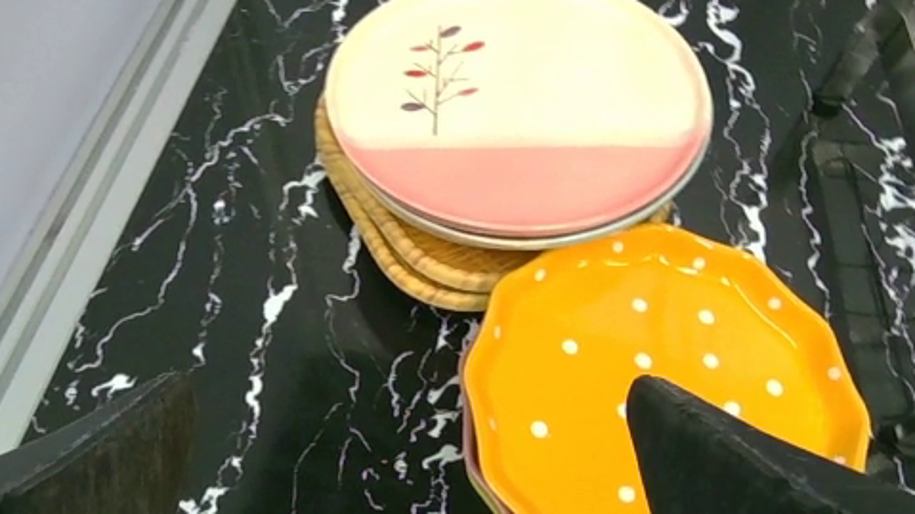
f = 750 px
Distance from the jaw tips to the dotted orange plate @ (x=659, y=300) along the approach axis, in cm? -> approximately 17.6cm
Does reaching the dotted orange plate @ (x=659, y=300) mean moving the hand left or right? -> right
